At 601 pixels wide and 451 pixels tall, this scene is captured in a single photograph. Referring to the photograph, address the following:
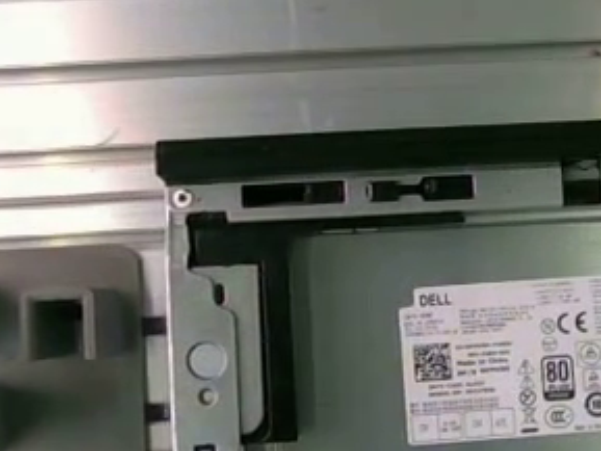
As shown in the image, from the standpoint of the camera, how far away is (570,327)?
0.219m

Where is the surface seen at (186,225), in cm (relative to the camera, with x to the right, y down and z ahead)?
(-2.9, 0.0, 21.4)

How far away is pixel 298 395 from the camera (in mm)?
219

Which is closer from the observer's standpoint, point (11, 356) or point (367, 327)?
point (367, 327)

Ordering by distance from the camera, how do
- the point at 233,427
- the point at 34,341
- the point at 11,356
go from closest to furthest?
the point at 233,427 → the point at 34,341 → the point at 11,356

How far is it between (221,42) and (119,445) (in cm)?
19.1

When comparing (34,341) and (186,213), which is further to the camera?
(34,341)

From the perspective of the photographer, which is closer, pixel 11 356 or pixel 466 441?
pixel 466 441

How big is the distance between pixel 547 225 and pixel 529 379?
4.2 cm

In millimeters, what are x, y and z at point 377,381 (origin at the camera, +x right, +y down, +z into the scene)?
(21, 42, 219)

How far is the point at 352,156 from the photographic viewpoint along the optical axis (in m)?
0.214

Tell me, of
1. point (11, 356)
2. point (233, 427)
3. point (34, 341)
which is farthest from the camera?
point (11, 356)

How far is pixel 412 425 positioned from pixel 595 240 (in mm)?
71

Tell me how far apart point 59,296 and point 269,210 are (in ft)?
0.513

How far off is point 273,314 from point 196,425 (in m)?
0.034

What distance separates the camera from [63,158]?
38.9cm

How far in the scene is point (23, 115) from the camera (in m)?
0.391

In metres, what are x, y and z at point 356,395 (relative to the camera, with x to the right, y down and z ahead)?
(0.015, 0.046, 0.219)

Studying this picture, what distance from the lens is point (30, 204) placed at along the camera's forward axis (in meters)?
0.388

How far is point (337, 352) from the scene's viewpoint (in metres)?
0.220

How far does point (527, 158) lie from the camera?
0.700 ft

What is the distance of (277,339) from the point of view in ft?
0.686

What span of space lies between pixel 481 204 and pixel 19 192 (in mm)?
249
